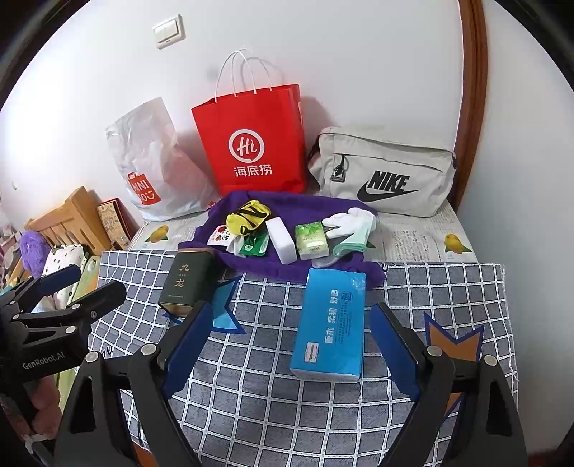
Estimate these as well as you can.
(1) Order point column 217, row 346 and point column 186, row 185 by distance to the camera: which is closest?
Solution: Closer: point column 217, row 346
(2) Is point column 375, row 286 out past 300 mm from the camera?
Solution: Yep.
(3) Who's closer to the camera, point column 461, row 175 or point column 465, row 135?
Solution: Looks like point column 465, row 135.
(4) How far is point column 276, row 181 from me, looking through this camera, in millimetres?
Solution: I'd say 518 mm.
(5) What distance separates point column 124, row 313 from the camera, in millimetres?
Solution: Somewhere near 366 mm.
